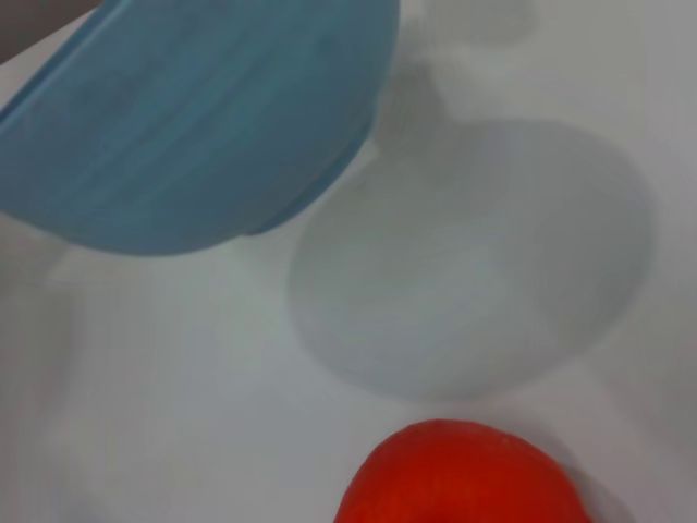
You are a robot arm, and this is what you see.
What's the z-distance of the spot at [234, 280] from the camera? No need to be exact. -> approx. 31 centimeters
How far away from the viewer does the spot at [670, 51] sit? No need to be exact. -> approx. 30 centimeters
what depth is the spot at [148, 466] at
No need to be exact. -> approx. 26 centimeters
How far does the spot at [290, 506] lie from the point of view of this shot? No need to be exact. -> approx. 23 centimeters
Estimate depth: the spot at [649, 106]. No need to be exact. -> approx. 28 centimeters
